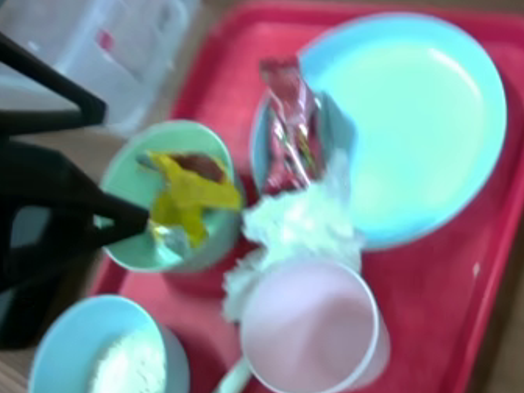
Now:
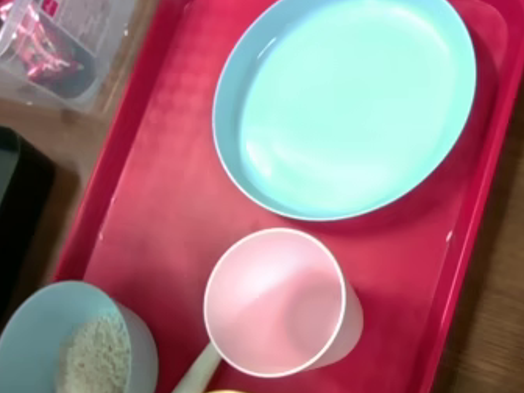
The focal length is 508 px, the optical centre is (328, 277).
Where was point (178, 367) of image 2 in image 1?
[207, 387]
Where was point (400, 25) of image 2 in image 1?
[433, 68]
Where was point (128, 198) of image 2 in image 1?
hidden
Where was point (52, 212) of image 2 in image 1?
hidden
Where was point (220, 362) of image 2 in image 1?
[250, 381]
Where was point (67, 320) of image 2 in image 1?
[105, 333]
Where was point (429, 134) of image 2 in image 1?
[459, 171]
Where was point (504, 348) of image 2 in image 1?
out of view
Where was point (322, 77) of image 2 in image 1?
[357, 113]
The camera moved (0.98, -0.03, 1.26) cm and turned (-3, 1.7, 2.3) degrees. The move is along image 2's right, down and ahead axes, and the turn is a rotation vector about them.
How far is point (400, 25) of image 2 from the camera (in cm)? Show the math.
In image 1: (433, 68)
Lens distortion: small
With the camera's turn undone = (433, 68) rotated by (3, -1.7, -2.3) degrees = (411, 34)
Disparity in x = 411 - 400 = 11 px
Pixels from centre = 411 - 328 = 83 px
Depth = (focal length * move right - pixels from centre * move ahead) / disparity = (508 * 0.98 - 83 * 1.26) / 11 = (497.84 - 104.58) / 11 = 393.26 / 11 = 35.8 cm
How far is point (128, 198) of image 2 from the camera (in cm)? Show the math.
In image 1: hidden, so can't triangulate
Depth by eye ≈ 40.5 cm
